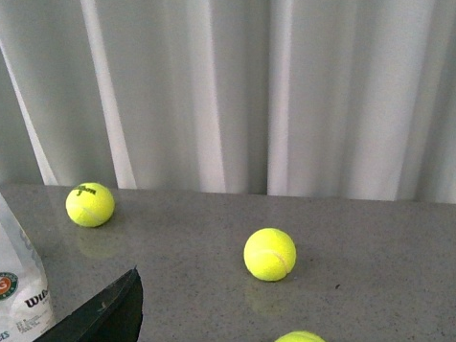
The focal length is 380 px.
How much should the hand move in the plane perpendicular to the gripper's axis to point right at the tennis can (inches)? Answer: left: 7.8, then down: 5.5
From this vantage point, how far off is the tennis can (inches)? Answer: 10.9
